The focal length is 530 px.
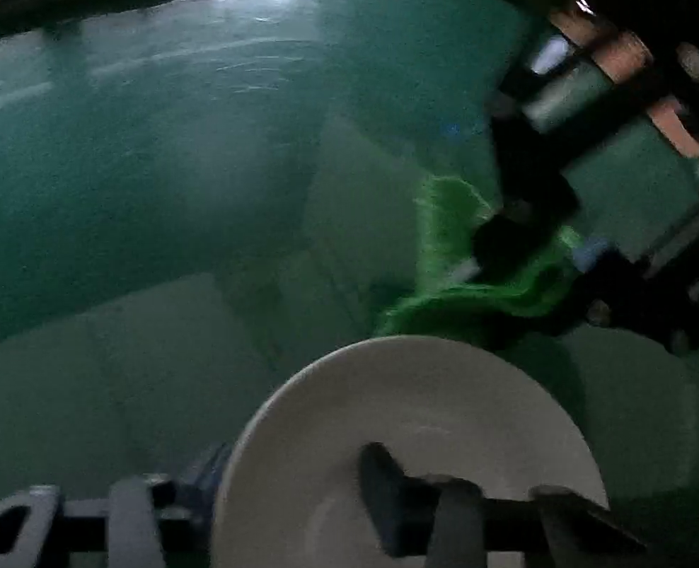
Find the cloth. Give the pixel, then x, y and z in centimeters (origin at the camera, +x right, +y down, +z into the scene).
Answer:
(453, 280), at (3.0, -0.1, 14.9)

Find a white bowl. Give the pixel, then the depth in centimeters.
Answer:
(402, 407), 14.7 centimeters

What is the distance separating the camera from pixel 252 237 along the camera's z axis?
20.9cm

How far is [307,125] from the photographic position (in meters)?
0.254

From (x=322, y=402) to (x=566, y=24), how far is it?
1.571ft

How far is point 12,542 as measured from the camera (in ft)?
0.226

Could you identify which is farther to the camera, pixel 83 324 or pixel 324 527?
pixel 83 324

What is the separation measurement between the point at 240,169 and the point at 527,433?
161 millimetres

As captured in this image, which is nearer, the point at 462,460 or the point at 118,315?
the point at 462,460

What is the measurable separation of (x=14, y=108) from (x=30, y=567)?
9.41 inches

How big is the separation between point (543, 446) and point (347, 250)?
113 millimetres

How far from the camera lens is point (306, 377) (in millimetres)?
131

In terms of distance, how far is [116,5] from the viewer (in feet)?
0.916

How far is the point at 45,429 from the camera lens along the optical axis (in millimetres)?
147

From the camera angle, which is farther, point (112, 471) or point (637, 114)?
point (112, 471)

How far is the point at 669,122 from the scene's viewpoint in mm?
402

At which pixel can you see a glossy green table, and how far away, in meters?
(77,180), 0.201 meters

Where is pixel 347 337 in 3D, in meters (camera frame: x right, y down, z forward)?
(-0.001, 0.020, 0.196)

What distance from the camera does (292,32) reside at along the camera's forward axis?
300mm

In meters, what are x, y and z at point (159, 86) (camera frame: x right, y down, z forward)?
(-0.095, -0.103, 0.245)
